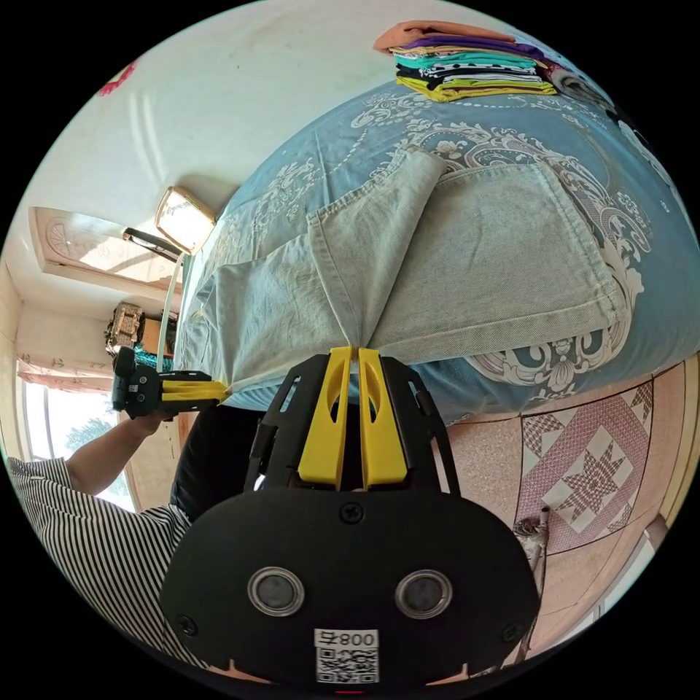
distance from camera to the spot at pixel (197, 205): 0.835 m.
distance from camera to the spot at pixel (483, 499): 0.639 m.
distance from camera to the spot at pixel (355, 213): 0.290 m.
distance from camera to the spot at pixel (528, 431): 0.596 m.
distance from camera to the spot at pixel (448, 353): 0.198 m.
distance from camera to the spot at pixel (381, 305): 0.253 m.
